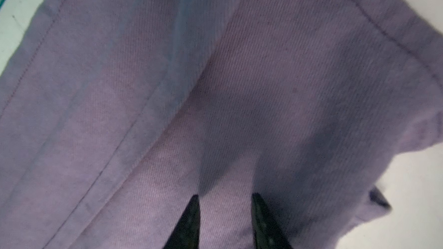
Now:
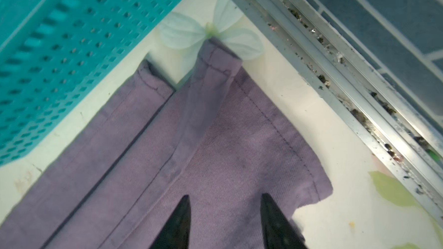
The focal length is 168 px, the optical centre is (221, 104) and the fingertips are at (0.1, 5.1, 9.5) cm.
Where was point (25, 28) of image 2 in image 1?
out of view
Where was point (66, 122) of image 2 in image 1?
out of view
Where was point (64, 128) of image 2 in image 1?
out of view
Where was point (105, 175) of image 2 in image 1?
[66, 113]
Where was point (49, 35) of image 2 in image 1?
out of view
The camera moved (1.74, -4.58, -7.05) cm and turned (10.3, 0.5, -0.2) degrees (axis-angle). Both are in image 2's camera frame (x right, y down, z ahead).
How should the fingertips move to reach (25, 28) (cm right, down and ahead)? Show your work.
In image 1: out of view, so can't triangulate
Depth by eye ≈ 7.8 cm
Right of the camera ≈ -9.1 cm
Down from the camera ≈ -3.3 cm
From the fingertips = (right, down, depth) - fingertips = (-9.1, -3.3, 7.8) - (0.1, 5.1, 9.5) = (-9.2, -8.4, -1.7) cm
Would closing now pinch that exact spot? no
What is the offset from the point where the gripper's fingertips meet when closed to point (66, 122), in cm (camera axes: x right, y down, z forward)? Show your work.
In image 1: out of view, so can't triangulate
Depth by eye ≈ 19.3 cm
Right of the camera ≈ -17.9 cm
Down from the camera ≈ 1.9 cm
From the fingertips = (right, down, depth) - fingertips = (-17.9, 1.9, 19.3) - (0.1, 5.1, 9.5) = (-18.0, -3.2, 9.8) cm
Would closing now pinch that exact spot? no
